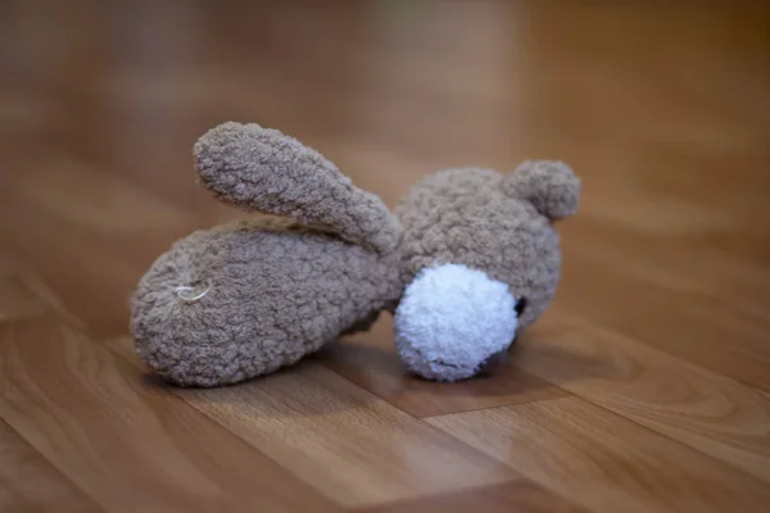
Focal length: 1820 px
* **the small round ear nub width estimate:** 28 millimetres
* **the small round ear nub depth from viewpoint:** 699 millimetres
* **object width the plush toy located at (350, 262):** 65 millimetres
